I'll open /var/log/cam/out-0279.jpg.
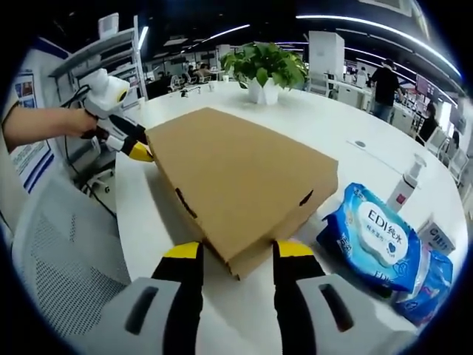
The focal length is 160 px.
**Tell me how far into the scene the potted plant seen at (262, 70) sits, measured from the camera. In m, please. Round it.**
0.47

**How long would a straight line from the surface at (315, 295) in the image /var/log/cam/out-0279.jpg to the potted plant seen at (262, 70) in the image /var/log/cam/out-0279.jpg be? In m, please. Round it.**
0.60

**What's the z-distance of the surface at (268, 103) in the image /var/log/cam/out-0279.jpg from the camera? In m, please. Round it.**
0.64

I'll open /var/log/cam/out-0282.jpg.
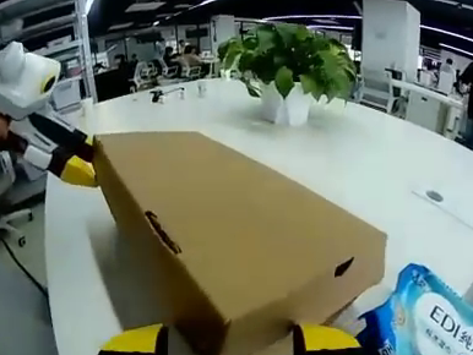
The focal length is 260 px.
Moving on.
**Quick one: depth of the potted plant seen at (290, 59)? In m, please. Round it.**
0.59

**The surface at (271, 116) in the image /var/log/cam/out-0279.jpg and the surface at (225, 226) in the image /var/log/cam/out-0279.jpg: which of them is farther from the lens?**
surface at (271, 116) in the image /var/log/cam/out-0279.jpg

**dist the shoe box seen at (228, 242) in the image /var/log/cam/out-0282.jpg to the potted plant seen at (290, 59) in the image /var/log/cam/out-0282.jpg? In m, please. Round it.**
0.58

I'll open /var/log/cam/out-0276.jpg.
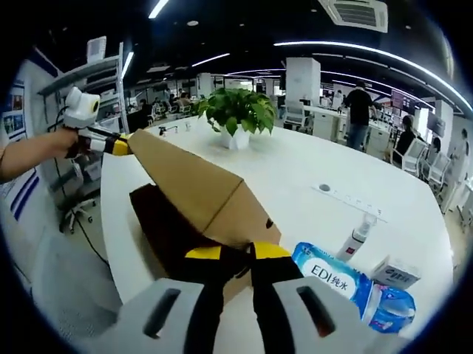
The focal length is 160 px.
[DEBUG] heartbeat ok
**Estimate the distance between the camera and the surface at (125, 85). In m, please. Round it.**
4.33

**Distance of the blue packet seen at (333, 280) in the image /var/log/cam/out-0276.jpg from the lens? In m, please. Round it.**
0.17

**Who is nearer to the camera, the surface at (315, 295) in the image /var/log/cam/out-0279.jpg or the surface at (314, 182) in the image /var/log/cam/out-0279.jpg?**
surface at (315, 295) in the image /var/log/cam/out-0279.jpg

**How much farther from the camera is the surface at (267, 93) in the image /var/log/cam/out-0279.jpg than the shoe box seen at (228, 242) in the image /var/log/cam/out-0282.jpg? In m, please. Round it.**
0.48

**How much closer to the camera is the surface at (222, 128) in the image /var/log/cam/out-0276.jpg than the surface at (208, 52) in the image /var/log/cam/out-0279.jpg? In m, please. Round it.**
4.24

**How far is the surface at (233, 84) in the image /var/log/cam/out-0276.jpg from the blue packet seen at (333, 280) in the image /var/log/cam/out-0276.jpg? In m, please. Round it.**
6.90

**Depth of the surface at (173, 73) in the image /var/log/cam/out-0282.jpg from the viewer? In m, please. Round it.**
5.62

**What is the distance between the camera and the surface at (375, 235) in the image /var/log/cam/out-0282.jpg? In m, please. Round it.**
0.15

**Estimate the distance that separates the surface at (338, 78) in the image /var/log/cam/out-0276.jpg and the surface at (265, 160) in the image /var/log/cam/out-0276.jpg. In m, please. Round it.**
6.69

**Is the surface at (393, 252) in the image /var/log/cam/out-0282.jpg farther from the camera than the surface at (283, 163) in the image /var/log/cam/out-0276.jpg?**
no

